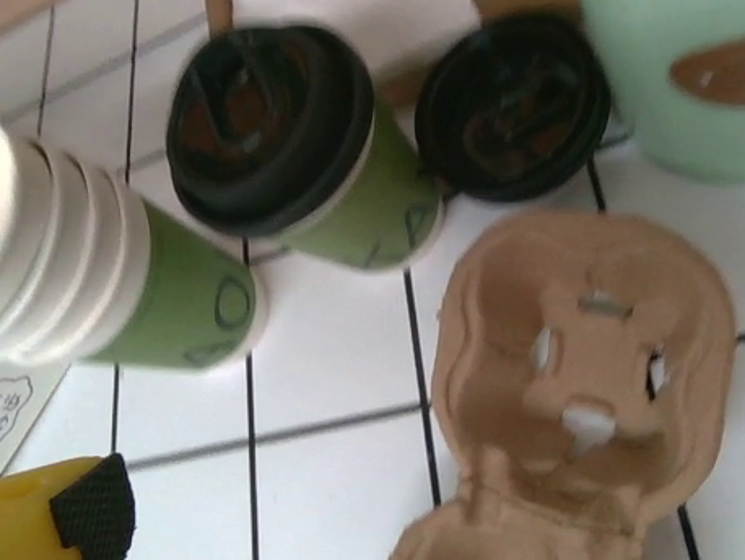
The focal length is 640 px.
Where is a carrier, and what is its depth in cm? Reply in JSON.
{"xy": [579, 375], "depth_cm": 26.1}
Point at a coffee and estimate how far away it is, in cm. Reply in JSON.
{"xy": [282, 145], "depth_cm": 22.0}
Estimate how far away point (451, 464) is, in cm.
28.5
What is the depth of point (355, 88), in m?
0.227
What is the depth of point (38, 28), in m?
0.554
